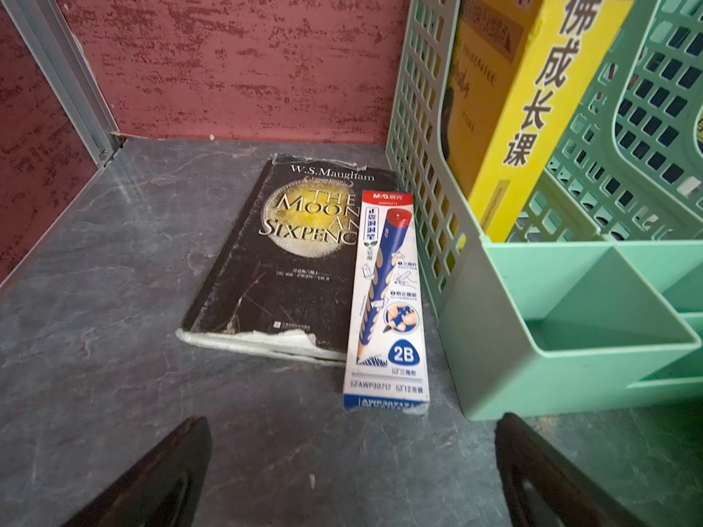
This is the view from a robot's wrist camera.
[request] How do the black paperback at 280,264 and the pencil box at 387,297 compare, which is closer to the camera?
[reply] The pencil box.
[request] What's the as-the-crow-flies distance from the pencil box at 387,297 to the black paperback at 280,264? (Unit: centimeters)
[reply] 9.4 centimeters
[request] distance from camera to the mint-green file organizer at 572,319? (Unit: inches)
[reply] Somewhere near 7.9 inches.
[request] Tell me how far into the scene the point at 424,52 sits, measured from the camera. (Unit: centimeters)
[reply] Looks like 26.8 centimeters.
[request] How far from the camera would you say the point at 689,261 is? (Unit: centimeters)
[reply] I'd say 19.2 centimeters.
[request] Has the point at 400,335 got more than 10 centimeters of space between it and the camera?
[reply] yes
